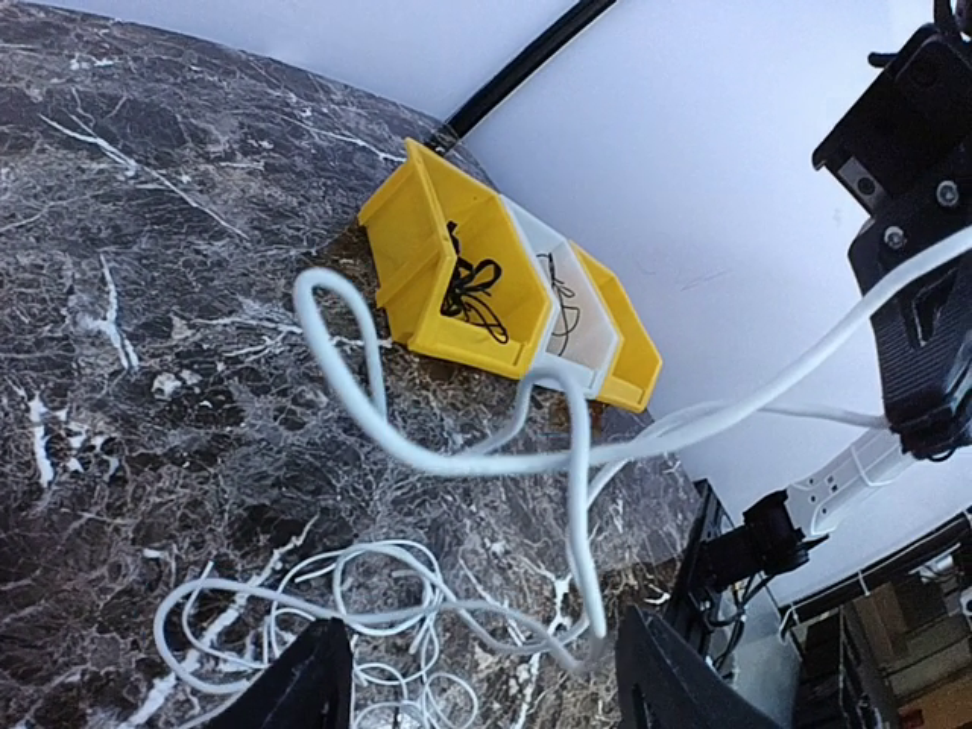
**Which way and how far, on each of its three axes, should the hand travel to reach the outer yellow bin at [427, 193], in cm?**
3.7 cm to the left, 5.5 cm up, 31.6 cm forward

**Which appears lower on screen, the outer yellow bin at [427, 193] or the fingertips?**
the fingertips

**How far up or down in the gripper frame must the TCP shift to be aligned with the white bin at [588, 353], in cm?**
10.4 cm down

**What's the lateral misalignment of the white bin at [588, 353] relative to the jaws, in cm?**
10.8 cm to the right

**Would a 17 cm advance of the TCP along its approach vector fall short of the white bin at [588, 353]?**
yes

